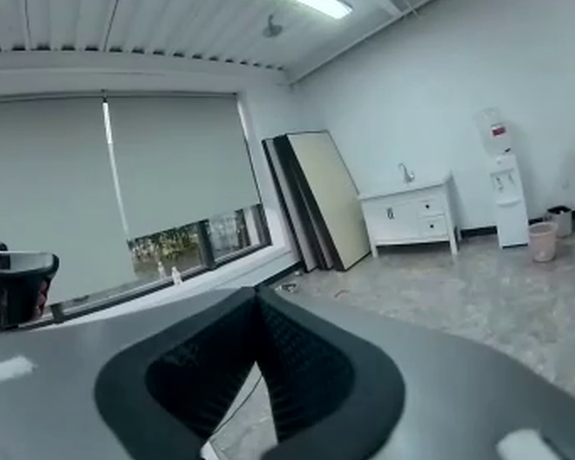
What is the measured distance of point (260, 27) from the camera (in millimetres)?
2204

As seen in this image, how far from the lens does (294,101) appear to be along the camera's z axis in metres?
3.73

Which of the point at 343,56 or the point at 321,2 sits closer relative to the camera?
the point at 321,2

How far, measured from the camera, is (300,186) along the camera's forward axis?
3130 mm

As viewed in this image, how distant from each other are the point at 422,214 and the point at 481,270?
85.7 centimetres

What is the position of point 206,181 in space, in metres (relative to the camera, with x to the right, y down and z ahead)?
(-0.969, -0.564, 2.920)

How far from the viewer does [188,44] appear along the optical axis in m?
2.15

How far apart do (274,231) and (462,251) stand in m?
2.28

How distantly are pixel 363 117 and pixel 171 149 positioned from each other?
8.274 ft

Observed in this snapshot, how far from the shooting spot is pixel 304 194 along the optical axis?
3.14 metres

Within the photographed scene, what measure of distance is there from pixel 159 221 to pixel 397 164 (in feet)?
9.61

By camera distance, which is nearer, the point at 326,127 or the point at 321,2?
the point at 321,2

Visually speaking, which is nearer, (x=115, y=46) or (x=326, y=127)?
(x=115, y=46)

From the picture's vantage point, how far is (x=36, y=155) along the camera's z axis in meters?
1.67

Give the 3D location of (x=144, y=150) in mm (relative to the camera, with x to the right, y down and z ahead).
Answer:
(-1544, -798, 2394)

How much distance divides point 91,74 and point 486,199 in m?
4.41

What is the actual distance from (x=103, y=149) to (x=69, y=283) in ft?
4.47

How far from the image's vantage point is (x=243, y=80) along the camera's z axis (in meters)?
2.99

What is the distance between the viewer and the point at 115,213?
2.22m

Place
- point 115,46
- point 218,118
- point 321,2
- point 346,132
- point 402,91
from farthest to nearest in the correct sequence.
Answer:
point 346,132 → point 218,118 → point 402,91 → point 115,46 → point 321,2

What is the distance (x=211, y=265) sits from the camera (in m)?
2.98

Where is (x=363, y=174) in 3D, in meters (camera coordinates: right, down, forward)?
(1.074, -0.748, 3.481)

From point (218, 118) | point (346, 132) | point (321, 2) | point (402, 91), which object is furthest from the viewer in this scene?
point (346, 132)
